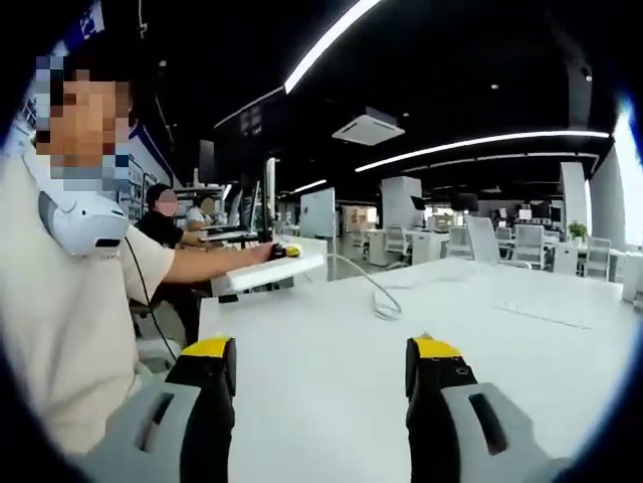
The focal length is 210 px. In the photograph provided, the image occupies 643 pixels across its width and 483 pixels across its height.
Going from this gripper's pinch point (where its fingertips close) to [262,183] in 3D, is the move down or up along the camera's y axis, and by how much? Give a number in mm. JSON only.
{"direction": "up", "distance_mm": 383}

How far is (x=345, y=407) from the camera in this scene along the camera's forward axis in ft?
0.561

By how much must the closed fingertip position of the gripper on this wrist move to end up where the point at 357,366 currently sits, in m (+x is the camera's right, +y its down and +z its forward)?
(0.037, 0.106, 0.117)

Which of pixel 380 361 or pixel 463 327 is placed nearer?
pixel 380 361

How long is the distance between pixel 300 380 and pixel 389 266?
4.223m

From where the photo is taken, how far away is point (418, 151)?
3.867 metres

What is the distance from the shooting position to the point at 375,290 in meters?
0.571

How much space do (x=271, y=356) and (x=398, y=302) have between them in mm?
330

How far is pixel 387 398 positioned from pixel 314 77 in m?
2.947

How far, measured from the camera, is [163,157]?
327.5 centimetres

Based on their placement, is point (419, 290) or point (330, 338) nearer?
point (330, 338)

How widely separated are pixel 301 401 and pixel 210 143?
1.643 m

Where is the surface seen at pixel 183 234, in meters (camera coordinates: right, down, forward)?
(-1.007, -0.073, 1.320)

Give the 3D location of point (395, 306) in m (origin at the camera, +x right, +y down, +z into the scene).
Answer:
(0.171, 0.141, 0.450)

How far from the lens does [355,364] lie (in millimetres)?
249

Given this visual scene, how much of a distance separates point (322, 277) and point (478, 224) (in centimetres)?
161.8

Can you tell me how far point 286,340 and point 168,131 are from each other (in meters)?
4.338

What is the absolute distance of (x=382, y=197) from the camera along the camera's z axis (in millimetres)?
5763

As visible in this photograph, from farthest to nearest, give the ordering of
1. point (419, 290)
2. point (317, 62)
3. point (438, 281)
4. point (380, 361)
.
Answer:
1. point (317, 62)
2. point (438, 281)
3. point (419, 290)
4. point (380, 361)

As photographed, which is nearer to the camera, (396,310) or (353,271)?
(396,310)

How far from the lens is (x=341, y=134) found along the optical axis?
330.0 centimetres

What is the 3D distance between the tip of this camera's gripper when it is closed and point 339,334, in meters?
0.229

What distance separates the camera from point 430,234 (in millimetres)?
3308

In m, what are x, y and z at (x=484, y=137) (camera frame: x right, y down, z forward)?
(3.009, -1.971, 2.625)

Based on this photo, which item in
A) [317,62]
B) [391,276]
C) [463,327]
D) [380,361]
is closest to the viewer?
[380,361]

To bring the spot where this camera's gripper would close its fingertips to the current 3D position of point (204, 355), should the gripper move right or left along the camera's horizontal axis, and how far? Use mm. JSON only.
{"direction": "left", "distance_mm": 67}

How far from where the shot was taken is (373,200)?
5738 millimetres
